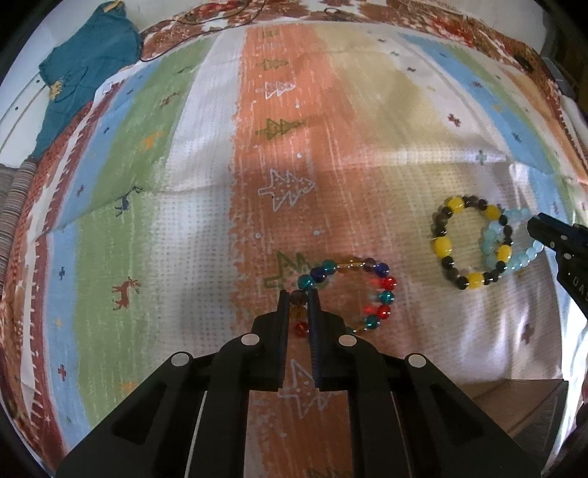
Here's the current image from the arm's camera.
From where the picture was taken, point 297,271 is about 14.0 centimeters away.
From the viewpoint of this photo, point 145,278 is 13.9 centimeters away.
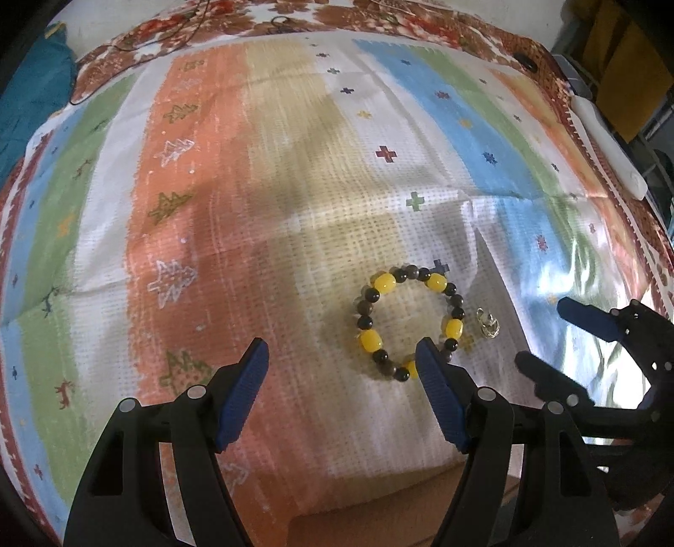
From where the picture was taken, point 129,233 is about 15.5 centimeters away.
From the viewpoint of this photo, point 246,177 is 18.5 centimeters away.
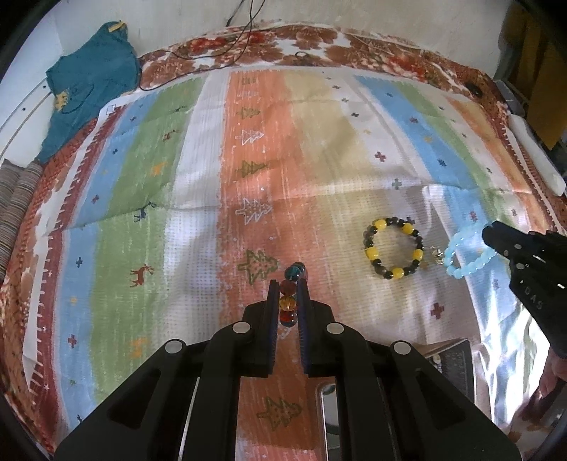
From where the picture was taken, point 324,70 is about 44.5 centimeters away.
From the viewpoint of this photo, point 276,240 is 23.4 centimeters away.
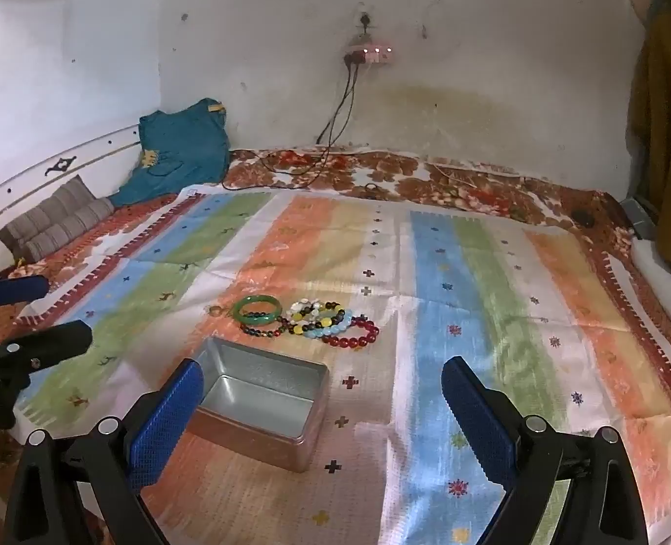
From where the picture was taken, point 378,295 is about 47.6 centimeters away.
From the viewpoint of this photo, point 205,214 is 75.2 centimeters away.
